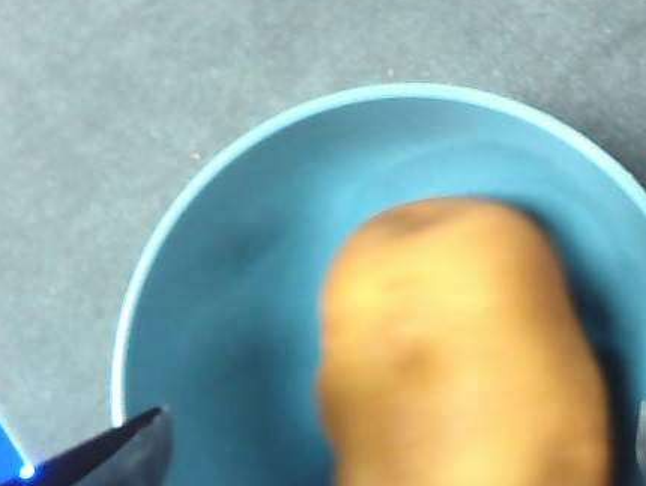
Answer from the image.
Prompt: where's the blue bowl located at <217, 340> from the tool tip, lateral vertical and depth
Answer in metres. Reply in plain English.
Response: 0.049 m left, 0.001 m up and 0.036 m forward.

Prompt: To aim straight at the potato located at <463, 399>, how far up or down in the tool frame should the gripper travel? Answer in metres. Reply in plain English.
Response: A correction of 0.006 m up.

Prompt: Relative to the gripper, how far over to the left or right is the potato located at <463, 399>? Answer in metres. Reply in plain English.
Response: Looks like 0.009 m right.

